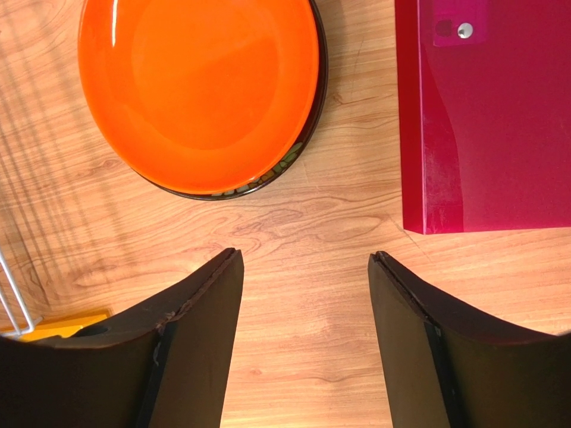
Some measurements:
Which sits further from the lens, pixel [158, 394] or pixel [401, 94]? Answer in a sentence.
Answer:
Pixel [401, 94] is further.
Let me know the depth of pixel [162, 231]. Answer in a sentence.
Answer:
It's 29.2 centimeters away.
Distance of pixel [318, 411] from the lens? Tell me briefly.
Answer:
Around 29.2 centimeters.
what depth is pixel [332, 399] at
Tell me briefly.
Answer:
Somewhere near 28.6 centimeters.
